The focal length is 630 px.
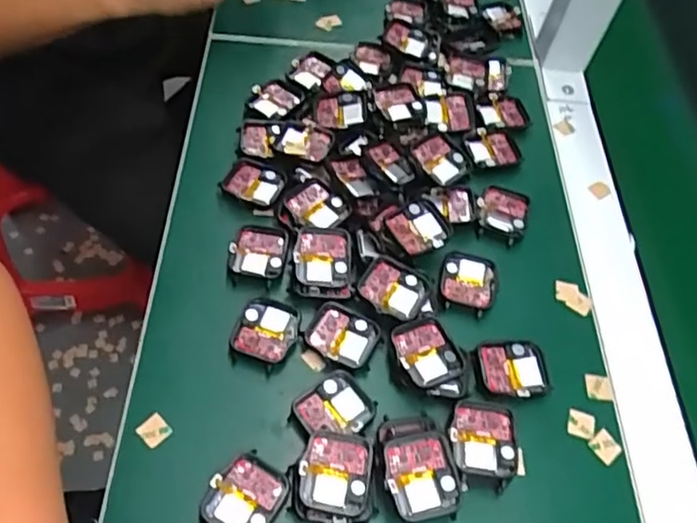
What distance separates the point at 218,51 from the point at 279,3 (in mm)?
100

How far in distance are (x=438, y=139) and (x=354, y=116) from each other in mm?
69

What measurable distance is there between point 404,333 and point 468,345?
0.043m

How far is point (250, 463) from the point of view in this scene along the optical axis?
34.7cm

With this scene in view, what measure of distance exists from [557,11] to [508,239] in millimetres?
229

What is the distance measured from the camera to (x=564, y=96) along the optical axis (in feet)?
1.811

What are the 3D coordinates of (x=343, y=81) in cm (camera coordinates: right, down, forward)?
(-0.4, -15.2, 53.0)

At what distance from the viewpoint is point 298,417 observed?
36.7cm

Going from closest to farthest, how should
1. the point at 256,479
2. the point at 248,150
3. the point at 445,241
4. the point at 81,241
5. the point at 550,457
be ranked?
the point at 256,479 < the point at 550,457 < the point at 445,241 < the point at 248,150 < the point at 81,241

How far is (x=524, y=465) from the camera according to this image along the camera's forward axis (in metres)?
0.370

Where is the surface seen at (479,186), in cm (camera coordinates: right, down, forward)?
(9.9, -5.7, 47.9)

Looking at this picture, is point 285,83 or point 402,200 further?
point 285,83

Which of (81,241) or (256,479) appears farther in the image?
(81,241)

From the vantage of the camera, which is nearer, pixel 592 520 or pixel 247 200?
pixel 592 520

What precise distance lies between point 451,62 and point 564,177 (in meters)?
0.140

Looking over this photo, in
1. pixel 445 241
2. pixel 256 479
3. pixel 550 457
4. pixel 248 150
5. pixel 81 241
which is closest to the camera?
pixel 256 479

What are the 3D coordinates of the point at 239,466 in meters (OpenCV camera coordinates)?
(-0.061, 0.114, 0.345)

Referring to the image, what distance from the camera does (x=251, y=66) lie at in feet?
1.748

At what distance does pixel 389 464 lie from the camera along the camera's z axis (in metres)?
0.339

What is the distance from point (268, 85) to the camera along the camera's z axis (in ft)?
1.696

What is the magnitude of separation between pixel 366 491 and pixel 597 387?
0.169 meters

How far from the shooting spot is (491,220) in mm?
459

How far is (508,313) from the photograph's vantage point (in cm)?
42.2
